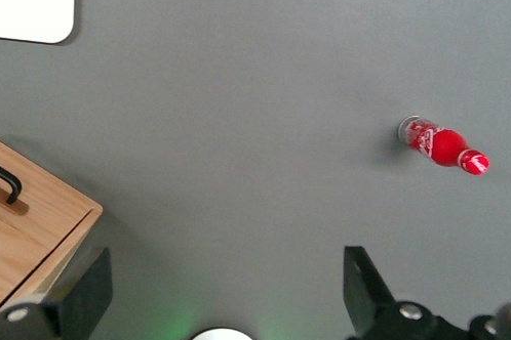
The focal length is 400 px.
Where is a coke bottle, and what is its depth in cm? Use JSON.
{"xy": [438, 142], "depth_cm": 52.7}
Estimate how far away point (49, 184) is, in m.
0.60
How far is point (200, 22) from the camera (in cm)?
60.0
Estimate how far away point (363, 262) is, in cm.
12.2
